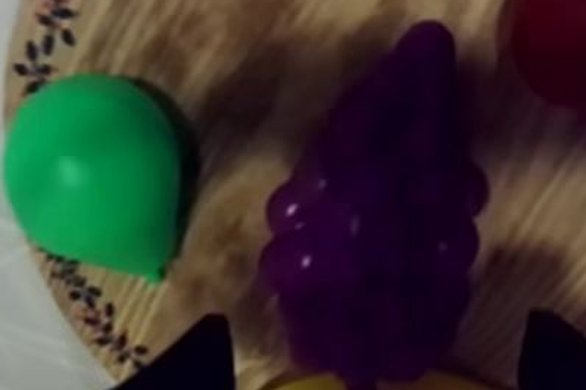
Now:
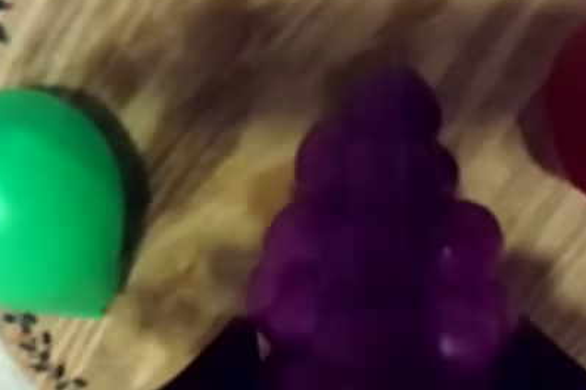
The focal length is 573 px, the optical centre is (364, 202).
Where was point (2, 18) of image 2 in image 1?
[69, 25]
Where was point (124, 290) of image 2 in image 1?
[180, 254]
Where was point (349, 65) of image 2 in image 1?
[358, 32]
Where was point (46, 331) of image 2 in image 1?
[109, 303]
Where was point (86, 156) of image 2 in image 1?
[150, 117]
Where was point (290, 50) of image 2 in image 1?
[311, 26]
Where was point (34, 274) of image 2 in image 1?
[108, 214]
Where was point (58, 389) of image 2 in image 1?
[120, 359]
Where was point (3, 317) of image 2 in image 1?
[69, 295]
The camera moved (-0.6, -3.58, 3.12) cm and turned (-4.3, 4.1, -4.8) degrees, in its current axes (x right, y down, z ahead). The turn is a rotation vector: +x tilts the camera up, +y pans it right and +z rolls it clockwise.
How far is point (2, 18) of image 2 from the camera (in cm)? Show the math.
In image 1: (69, 25)
Lens distortion: too large to triangulate
Estimated depth ~ 15.6 cm
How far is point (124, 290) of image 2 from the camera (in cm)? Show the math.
In image 1: (180, 254)
Lens distortion: too large to triangulate
Estimated depth ~ 20.0 cm
